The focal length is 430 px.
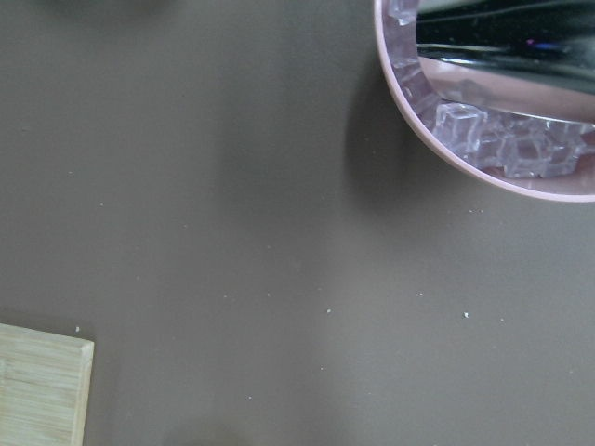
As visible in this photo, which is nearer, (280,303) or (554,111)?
(554,111)

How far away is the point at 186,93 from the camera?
1.064ft

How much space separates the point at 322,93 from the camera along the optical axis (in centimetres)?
31.8

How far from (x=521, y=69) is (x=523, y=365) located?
8.25 inches

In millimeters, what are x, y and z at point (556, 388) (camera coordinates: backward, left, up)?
(-309, -186, -121)

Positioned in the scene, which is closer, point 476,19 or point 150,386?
point 476,19

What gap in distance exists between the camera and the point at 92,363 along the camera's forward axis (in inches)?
13.07

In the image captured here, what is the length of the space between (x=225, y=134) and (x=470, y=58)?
0.177 m

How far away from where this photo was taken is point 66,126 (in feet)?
1.087

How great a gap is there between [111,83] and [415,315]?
28.8cm

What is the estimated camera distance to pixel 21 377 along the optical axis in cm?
32.0

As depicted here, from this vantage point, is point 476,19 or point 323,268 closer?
point 476,19

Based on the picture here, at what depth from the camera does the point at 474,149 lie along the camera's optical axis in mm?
249

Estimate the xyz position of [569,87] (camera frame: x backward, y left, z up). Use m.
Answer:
(-0.219, -0.138, 0.068)

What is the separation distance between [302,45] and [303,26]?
0.014m

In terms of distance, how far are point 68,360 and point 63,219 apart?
10.7 cm

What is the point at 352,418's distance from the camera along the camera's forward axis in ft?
1.048

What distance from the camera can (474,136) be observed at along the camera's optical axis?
248 mm

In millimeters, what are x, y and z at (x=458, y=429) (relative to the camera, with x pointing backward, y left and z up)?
(-314, -117, -153)

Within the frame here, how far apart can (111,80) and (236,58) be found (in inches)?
3.87

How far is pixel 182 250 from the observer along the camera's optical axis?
32.7 centimetres
